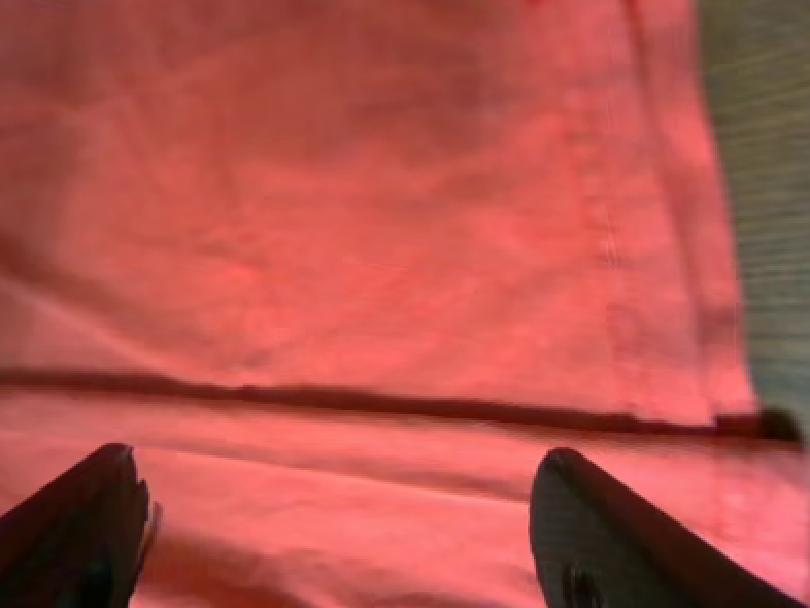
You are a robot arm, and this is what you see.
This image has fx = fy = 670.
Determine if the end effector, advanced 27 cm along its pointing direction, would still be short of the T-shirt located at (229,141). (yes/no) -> no
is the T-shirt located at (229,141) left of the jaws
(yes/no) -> yes
